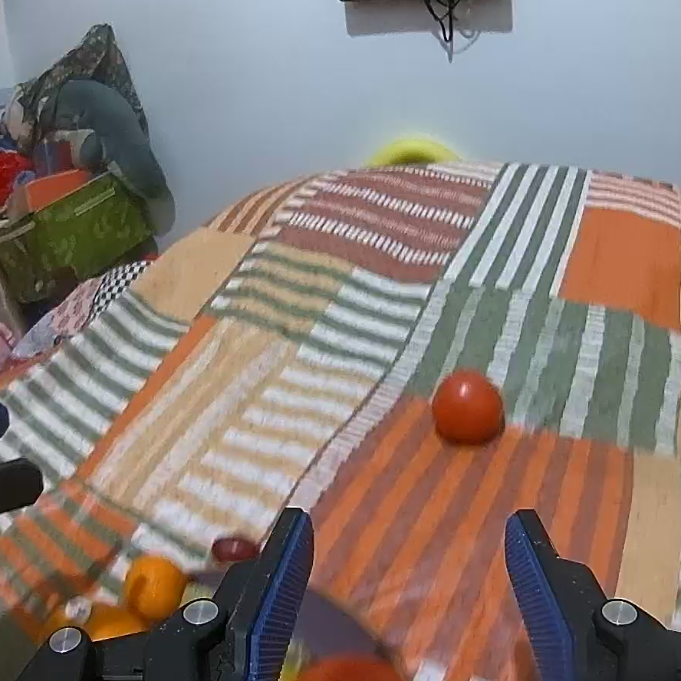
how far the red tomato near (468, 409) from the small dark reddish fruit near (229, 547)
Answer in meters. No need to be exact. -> It's about 0.17 m.
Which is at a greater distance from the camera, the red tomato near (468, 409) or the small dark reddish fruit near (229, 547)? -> The farther one is the red tomato.
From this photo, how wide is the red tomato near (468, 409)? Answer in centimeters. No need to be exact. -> I'd say 5 cm.
